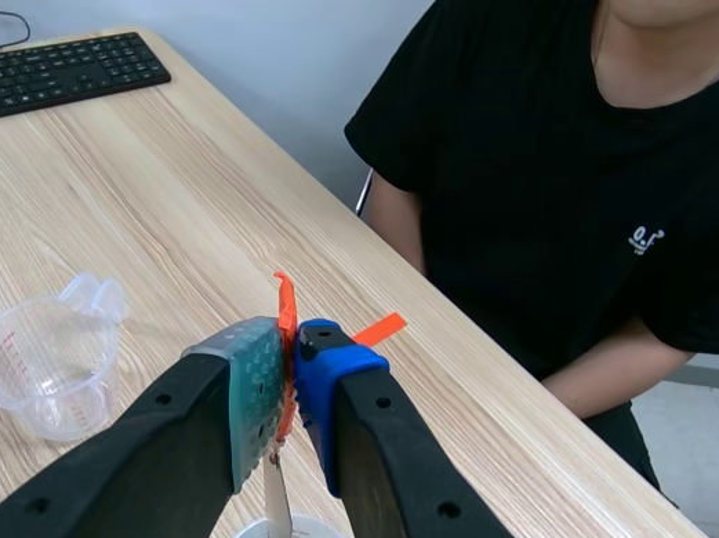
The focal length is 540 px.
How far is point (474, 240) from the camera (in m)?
0.658
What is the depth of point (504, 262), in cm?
64.4
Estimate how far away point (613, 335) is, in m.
0.674
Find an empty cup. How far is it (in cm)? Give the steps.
Location: (48, 359)
Endpoints: (36, 436), (52, 296)
Span in pixels = √((52 − 36)² + (436 − 296)²) = 141 px
Physical span ≈ 10.8 cm
Depth = focal length × physical span ÷ span in pixels = 540 × 10.8 ÷ 141 = 41.4 cm
